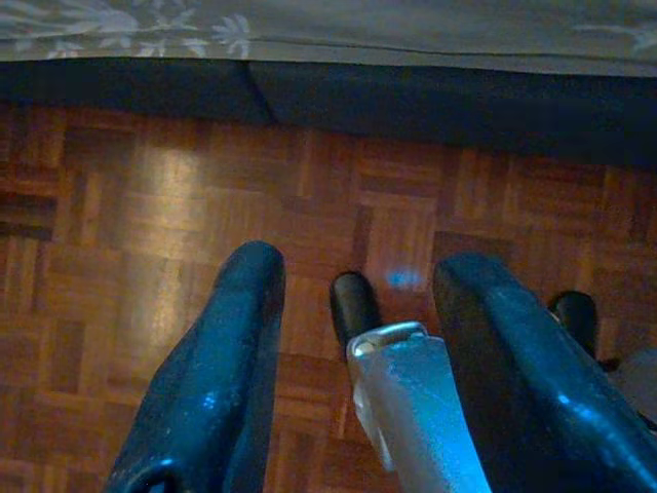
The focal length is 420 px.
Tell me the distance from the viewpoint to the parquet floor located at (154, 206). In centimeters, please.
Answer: I'd estimate 69 centimeters.
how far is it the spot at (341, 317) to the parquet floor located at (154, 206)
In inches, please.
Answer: Estimated: 14 inches.
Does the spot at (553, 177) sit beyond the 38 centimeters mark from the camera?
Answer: yes
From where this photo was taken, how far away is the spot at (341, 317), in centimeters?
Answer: About 65 centimeters.
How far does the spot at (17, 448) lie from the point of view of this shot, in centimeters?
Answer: Depth: 70 centimeters.
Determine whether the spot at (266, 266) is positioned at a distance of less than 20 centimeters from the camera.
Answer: yes
